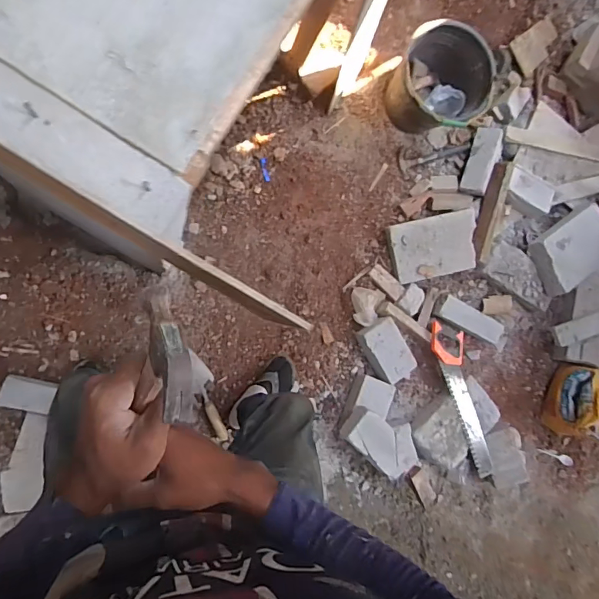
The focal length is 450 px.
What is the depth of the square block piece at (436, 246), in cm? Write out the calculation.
Endpoints: (388, 247), (475, 228)
Actual size ≈ 30.2 cm
Size in the image = sqrt((475 - 388)^2 + (247 - 228)^2) = 89 px
Depth = focal length * actual size / size in the image = 450 * 30.2 / 89 = 152.7 cm
